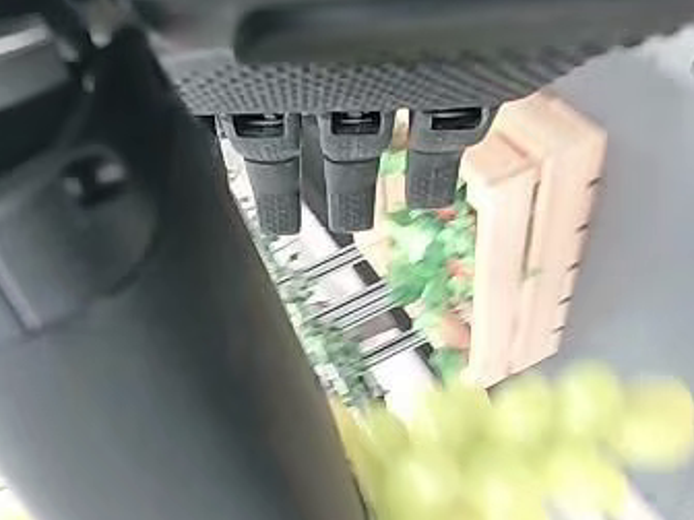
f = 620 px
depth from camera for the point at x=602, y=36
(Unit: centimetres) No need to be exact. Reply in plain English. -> From the viewpoint of this photo, the point at x=602, y=36 is 6 centimetres away.
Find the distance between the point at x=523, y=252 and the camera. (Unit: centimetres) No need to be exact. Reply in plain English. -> Measured from the camera, the point at x=523, y=252 is 68 centimetres away.
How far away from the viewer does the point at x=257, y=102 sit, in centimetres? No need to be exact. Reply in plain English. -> The point at x=257, y=102 is at a depth of 9 centimetres.
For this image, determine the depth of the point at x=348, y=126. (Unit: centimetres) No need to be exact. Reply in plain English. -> Looking through the camera, the point at x=348, y=126 is about 15 centimetres away.
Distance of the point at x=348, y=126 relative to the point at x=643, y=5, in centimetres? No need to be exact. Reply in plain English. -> From the point at x=643, y=5 to the point at x=348, y=126 it is 10 centimetres.
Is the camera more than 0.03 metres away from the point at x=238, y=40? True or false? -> true
